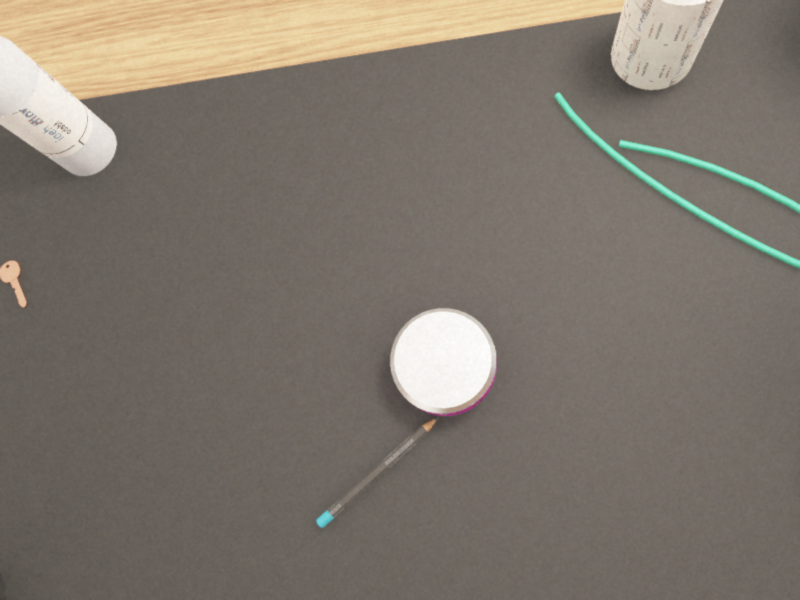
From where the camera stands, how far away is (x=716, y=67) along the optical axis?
580mm

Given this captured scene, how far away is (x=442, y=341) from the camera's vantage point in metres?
0.519

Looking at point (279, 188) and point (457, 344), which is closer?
point (457, 344)

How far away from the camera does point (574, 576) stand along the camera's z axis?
49.5 centimetres

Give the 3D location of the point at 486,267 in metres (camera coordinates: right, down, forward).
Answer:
(0.075, -0.028, 0.565)

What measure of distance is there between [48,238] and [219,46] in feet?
4.280

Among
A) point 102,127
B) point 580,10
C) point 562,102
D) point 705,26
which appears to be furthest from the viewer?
point 580,10

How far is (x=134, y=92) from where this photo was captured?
2.184ft

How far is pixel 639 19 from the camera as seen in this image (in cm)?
50.8

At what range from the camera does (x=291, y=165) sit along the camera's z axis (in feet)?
2.028

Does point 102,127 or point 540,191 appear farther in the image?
point 102,127

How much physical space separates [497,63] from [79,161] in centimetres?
41.0

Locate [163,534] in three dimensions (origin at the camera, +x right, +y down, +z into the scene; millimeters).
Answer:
(-200, 198, 549)

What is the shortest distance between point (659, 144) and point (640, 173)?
3.5cm

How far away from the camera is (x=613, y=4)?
1626 mm

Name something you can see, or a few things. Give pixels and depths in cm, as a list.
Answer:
- pencil (375,474): 52.7 cm

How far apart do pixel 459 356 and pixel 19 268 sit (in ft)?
1.441

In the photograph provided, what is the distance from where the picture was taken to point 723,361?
1.697 ft
